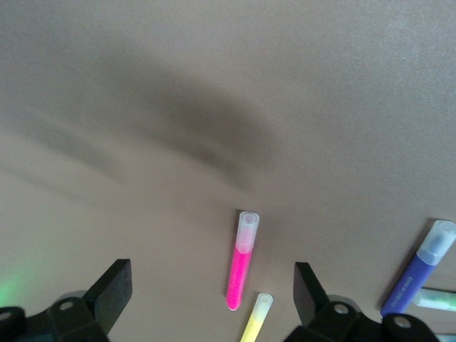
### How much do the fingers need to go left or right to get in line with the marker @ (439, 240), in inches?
6.5 in right

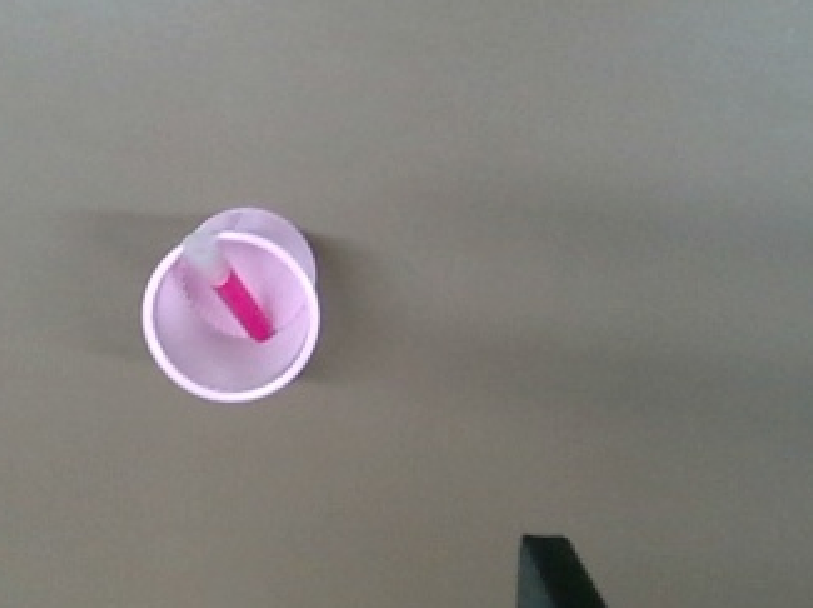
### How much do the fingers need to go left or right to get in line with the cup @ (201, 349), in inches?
1.7 in left

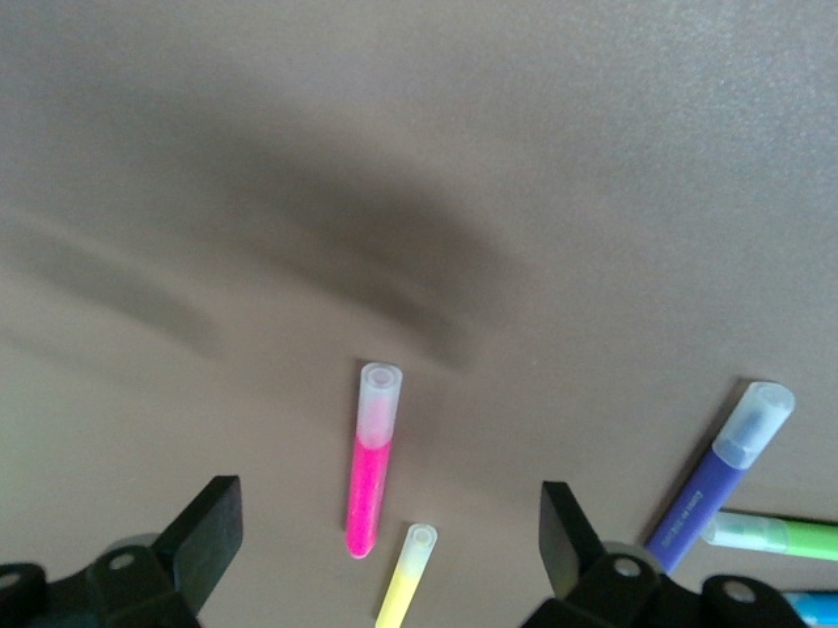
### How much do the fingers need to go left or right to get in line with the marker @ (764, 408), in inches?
5.3 in right

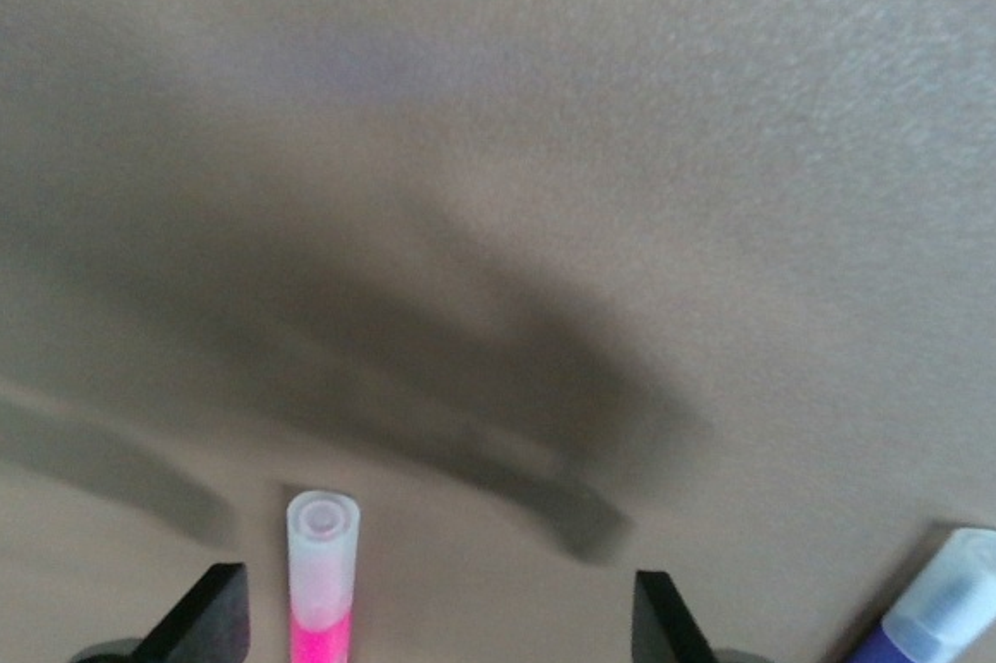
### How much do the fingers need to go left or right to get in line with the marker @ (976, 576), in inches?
4.6 in right

